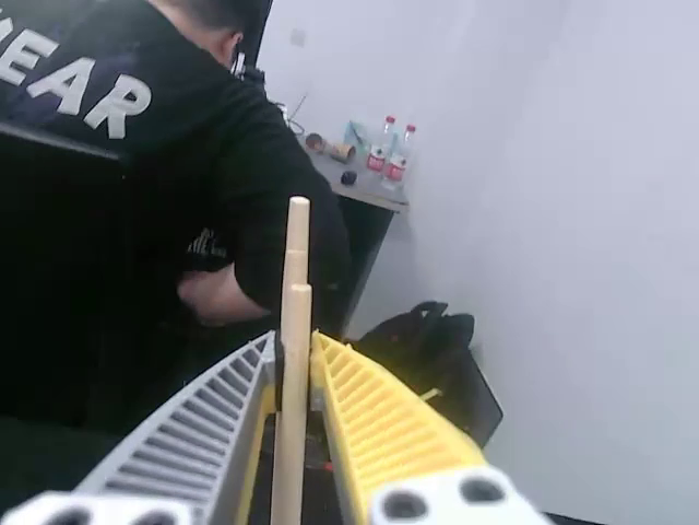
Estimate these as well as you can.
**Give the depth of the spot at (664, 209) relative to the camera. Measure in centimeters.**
83.2 centimeters

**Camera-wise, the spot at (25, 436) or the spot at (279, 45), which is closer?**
the spot at (25, 436)

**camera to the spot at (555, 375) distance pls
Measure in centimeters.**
96.6 centimeters

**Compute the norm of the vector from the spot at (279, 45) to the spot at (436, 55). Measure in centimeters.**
45.2 centimeters

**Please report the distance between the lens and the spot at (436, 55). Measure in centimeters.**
144.3 centimeters

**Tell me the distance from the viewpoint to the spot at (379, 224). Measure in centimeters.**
146.6 centimeters

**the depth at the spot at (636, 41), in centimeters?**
96.7 centimeters

